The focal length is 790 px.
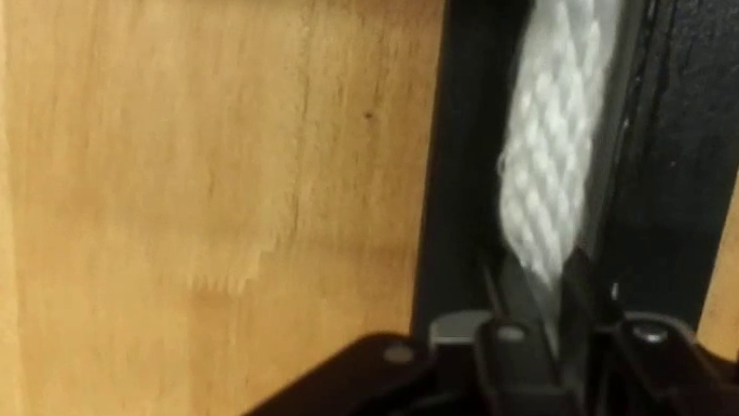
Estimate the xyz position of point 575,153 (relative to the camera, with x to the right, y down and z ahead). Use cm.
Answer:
(4.3, -1.1, 16.2)

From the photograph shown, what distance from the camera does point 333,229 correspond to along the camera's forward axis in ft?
0.795

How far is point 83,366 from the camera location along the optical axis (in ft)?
0.868

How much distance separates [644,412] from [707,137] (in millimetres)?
80

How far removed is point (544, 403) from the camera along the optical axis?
0.100 m

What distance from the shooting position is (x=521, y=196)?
16.7 cm

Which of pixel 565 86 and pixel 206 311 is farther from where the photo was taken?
pixel 206 311

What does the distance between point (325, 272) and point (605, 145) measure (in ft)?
0.353

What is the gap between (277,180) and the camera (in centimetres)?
23.8

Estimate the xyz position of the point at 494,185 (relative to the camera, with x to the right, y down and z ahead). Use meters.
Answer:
(0.028, -0.005, 0.175)

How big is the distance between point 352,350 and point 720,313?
168mm

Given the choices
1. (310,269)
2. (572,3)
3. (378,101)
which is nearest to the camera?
(572,3)

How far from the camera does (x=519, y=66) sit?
0.542 feet

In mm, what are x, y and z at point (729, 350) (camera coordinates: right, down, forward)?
(116, 46, 250)

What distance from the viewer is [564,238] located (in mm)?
165

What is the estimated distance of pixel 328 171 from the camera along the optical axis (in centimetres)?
23.6

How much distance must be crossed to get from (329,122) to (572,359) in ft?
0.367

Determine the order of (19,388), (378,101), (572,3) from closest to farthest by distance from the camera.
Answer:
1. (572,3)
2. (378,101)
3. (19,388)

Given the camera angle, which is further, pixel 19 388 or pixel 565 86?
pixel 19 388

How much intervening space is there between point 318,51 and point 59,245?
0.103m

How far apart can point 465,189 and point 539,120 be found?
0.024 m

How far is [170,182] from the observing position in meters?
0.240
